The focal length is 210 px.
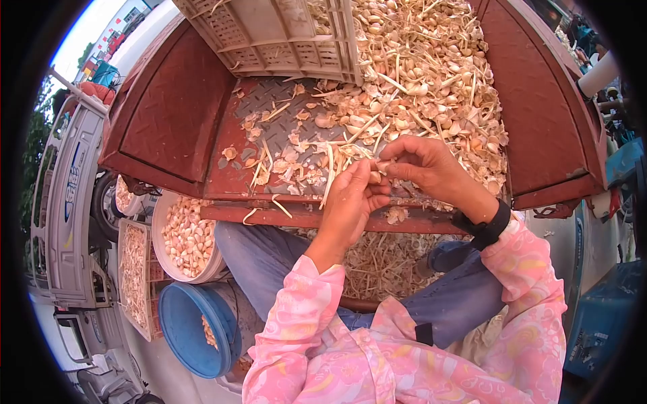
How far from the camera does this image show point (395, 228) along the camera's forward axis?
331 mm

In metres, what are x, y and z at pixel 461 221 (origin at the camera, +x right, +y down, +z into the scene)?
(0.182, 0.020, 0.252)

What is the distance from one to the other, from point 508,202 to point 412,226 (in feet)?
0.697

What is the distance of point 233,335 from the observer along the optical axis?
0.412 m

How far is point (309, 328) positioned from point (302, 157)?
0.913 feet

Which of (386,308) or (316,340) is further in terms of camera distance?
(386,308)

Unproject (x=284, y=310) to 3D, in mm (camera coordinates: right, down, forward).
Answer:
(-66, 138, 248)

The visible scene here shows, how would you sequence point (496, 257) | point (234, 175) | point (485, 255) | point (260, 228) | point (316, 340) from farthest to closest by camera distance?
1. point (260, 228)
2. point (234, 175)
3. point (316, 340)
4. point (485, 255)
5. point (496, 257)

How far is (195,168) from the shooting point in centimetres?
32.4

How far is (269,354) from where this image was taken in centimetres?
20.9

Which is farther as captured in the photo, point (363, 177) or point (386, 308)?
point (386, 308)

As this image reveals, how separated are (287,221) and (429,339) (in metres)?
0.329

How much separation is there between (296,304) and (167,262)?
0.523 m

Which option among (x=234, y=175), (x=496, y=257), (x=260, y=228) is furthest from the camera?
(x=260, y=228)

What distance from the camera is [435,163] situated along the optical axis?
209 millimetres

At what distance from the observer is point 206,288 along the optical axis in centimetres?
46.9

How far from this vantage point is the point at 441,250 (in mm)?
518

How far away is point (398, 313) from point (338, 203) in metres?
0.263

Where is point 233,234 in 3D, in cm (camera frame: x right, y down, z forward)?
(-20.0, 5.5, 37.9)

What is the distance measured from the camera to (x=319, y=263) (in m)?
0.247

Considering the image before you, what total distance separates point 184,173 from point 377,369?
0.432m

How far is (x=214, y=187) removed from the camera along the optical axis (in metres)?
0.362

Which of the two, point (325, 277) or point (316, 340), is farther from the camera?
point (316, 340)
